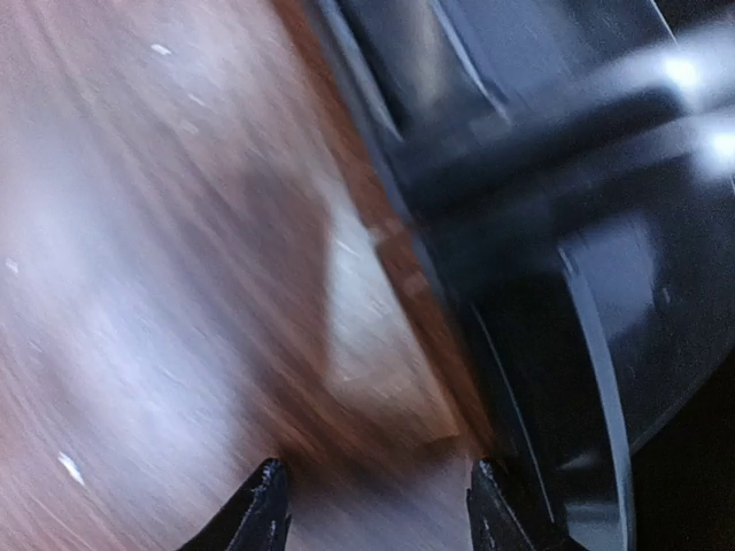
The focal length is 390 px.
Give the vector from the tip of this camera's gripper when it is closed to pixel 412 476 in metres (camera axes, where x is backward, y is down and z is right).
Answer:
(-0.008, 0.004, 0.010)

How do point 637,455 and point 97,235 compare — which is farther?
point 637,455

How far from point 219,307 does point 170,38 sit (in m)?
0.08

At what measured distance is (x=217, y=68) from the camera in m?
0.09

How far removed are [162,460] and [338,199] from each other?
0.279 feet

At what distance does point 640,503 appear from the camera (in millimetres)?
91

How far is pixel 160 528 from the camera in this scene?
0.09 m

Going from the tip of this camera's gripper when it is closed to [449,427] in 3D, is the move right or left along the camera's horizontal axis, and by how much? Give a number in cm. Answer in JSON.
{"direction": "right", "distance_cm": 2.0}

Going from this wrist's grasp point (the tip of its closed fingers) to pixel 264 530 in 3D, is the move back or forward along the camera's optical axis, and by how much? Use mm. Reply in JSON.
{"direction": "back", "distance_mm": 17}

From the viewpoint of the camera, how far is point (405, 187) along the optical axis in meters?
0.09

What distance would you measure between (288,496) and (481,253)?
8.3 cm

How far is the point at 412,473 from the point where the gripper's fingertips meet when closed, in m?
0.01

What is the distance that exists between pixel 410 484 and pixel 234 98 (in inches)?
4.58

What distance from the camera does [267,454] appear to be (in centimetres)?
9.3

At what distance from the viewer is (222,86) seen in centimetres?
8.9

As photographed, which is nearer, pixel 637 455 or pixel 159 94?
pixel 159 94

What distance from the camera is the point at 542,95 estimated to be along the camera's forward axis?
100 millimetres

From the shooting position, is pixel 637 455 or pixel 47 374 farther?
pixel 637 455

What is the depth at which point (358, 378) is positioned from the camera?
0.318 feet

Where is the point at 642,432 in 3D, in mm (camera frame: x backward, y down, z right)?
(-112, 59, 99)

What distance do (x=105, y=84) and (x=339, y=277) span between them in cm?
8.7

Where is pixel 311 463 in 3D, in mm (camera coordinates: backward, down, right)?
(-95, 51, -16)

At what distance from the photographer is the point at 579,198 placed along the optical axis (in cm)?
10.3

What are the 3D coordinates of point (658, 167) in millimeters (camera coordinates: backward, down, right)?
(-112, -39, 104)
